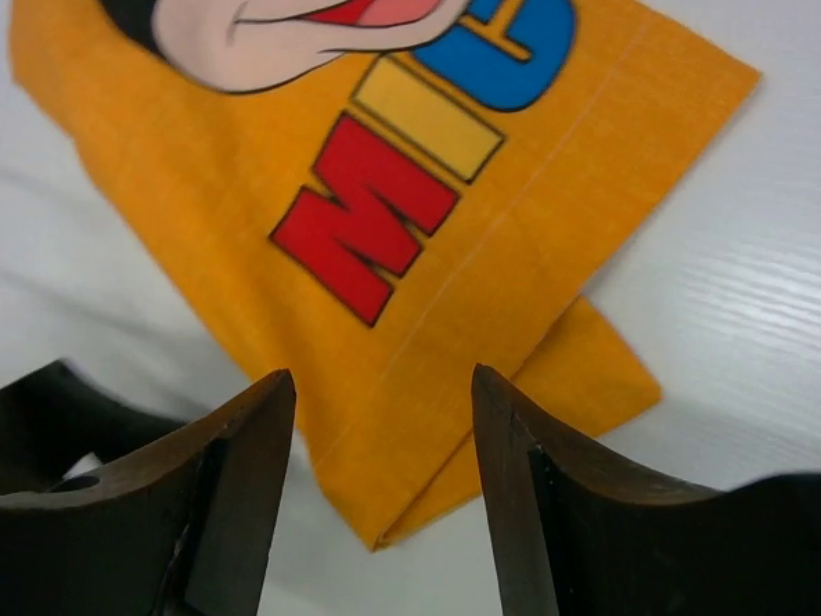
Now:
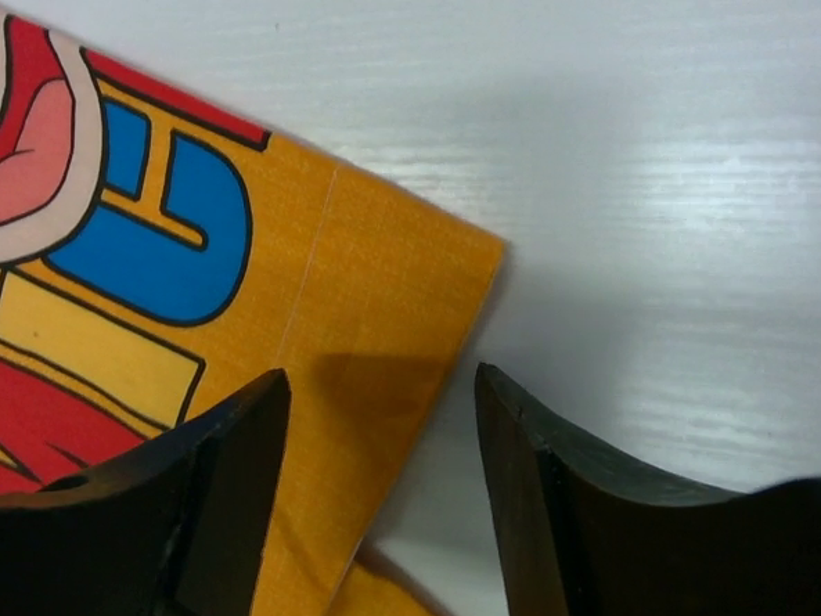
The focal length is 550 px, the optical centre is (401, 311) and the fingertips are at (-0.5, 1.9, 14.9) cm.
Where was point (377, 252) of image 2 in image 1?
[664, 70]
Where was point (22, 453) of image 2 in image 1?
[340, 188]
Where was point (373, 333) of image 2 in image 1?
[642, 128]
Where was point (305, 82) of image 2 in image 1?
out of view
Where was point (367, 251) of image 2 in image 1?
[657, 68]
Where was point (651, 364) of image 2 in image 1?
out of view
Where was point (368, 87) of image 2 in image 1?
out of view
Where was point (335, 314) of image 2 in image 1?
[617, 113]
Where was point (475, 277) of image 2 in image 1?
[735, 92]
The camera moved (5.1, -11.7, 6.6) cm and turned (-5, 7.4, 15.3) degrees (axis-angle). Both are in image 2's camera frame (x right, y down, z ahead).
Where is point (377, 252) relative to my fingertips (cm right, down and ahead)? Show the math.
Same point in image 1: (664, 70)
Lens distortion: small
With the camera's turn undone = (664, 70) rotated by (5, -7.4, -15.3) degrees = (514, -30)
Parallax in y = -30 - 252 = -282 px
Pixels from centre = -30 - 311 = -341 px
Depth = (focal length × move down - pixels from centre × move ahead) / parallax = (550 × (-11.7) - (-341) × 6.6) / (-282) = (-6435 - (-2250.6)) / (-282) = -4184.4 / (-282) = 14.8 cm
Right of the camera = (x - centre x) × depth / focal length = (377 - 401) × 14.8 / 550 = -0.6 cm
Down from the camera = (y - centre y) × depth / focal length = (252 - 311) × 14.8 / 550 = -1.6 cm
Offset = (right, down, depth) - fingertips = (-0.6, -1.6, 14.8) - (-0.5, 1.9, 14.9) = (-0.1, -3.5, -0.1) cm
If I closed now, would that point be between the fingertips? no
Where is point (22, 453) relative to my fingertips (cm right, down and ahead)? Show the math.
Same point in image 1: (340, 188)
Lens distortion: small
With the camera's turn undone = (340, 188) rotated by (5, -7.4, -15.3) degrees = (226, 164)
Parallax in y = 164 - 453 = -289 px
Pixels from centre = 164 - 311 = -147 px
Depth = (focal length × move down - pixels from centre × move ahead) / parallax = (550 × (-11.7) - (-147) × 6.6) / (-289) = (-6435 - (-970.2)) / (-289) = -5464.8 / (-289) = 18.9 cm
Right of the camera ≈ -13.2 cm
Down from the camera ≈ 5.0 cm
Offset = (right, down, depth) - fingertips = (-13.2, 5.0, 18.9) - (-0.5, 1.9, 14.9) = (-12.7, 3.1, 4.0) cm
If I closed now, would that point be between the fingertips? no
